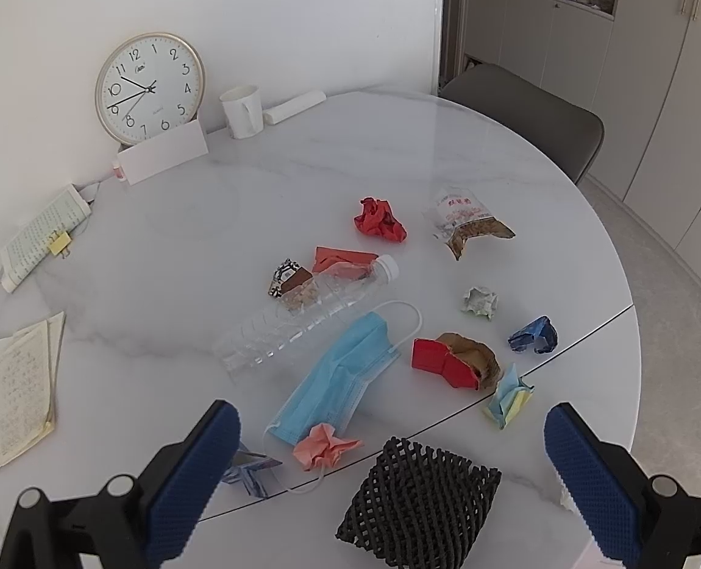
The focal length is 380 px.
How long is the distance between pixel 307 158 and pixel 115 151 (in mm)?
469

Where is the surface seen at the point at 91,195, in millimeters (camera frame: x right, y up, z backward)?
(-653, 231, -758)

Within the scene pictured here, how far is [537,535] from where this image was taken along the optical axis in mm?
278

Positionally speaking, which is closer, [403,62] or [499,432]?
[499,432]

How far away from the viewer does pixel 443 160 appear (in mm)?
717

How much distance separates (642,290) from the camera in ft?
4.320

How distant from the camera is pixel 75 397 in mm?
493

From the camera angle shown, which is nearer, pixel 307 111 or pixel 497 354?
pixel 497 354

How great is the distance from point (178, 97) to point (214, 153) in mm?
183

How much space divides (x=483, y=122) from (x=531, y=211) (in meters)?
0.330

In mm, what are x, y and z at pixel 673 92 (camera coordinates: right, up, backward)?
(1404, 915, -1045)

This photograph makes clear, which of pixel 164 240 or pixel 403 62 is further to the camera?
pixel 403 62

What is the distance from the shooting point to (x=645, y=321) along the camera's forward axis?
4.011 ft

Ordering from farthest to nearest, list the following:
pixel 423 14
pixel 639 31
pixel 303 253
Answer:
pixel 639 31, pixel 423 14, pixel 303 253

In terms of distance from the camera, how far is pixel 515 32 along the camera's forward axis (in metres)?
1.798

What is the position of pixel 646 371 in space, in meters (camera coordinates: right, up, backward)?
(1.137, -0.325, -1.091)

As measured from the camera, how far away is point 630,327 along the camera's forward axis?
1.339ft

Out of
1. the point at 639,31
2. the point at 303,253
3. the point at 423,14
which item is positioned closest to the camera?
the point at 303,253

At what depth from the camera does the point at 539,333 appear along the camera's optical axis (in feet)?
1.342

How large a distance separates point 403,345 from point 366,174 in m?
0.397

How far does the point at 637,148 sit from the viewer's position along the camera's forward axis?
1.396m

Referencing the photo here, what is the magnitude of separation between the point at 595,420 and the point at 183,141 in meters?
0.907

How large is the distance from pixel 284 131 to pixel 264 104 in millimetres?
87
